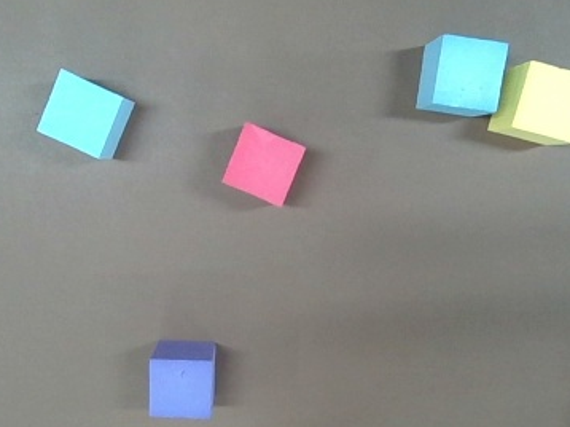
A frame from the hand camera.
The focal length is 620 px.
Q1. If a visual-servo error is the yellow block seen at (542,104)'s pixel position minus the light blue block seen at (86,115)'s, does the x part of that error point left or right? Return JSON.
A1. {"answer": "right"}

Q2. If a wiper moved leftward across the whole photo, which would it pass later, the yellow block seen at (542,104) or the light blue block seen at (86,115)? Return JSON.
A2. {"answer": "the light blue block"}

